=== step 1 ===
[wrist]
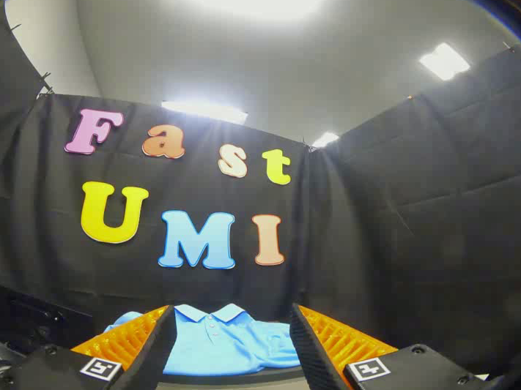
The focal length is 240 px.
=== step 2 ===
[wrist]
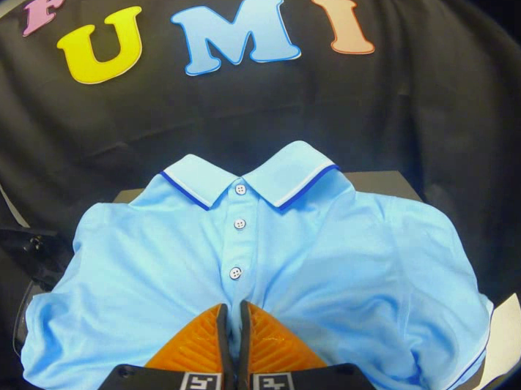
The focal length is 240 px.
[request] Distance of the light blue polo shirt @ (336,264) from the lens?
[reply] Approx. 15.3 cm
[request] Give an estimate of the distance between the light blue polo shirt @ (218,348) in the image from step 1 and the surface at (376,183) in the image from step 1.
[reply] Approx. 90.4 cm
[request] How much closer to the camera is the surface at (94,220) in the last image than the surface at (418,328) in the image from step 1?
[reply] 32.9 cm
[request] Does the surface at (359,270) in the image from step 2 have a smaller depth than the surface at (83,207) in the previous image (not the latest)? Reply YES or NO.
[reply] YES
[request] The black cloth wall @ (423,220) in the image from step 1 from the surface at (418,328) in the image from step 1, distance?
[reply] Approx. 42.5 cm
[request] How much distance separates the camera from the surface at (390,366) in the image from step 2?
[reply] Approx. 8.1 cm
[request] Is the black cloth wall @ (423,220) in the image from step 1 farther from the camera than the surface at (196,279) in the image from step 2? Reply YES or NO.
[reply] YES
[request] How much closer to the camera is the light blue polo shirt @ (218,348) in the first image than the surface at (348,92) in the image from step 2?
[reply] 39.6 cm
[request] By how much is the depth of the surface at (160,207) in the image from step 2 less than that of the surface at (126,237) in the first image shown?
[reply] 70.4 cm
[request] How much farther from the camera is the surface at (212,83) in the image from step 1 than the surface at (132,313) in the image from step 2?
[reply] 224.0 cm
